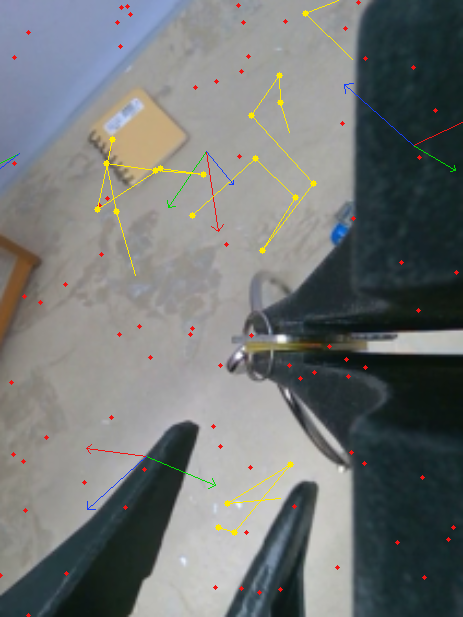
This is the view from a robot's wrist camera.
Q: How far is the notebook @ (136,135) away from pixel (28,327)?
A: Approximately 246 millimeters
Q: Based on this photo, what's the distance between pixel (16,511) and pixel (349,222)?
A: Approximately 436 millimeters
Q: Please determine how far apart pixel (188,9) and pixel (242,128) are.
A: Approximately 191 millimeters
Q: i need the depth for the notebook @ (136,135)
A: Approximately 578 millimeters
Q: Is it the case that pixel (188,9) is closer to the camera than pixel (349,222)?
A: No
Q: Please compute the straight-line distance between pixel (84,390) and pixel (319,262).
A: Approximately 267 millimeters
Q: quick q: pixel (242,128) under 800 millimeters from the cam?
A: Yes
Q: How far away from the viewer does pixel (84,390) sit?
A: Approximately 519 millimeters
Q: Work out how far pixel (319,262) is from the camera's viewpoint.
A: Approximately 481 millimeters
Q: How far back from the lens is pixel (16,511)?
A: Approximately 504 millimeters
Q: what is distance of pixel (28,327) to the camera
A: Approximately 564 millimeters
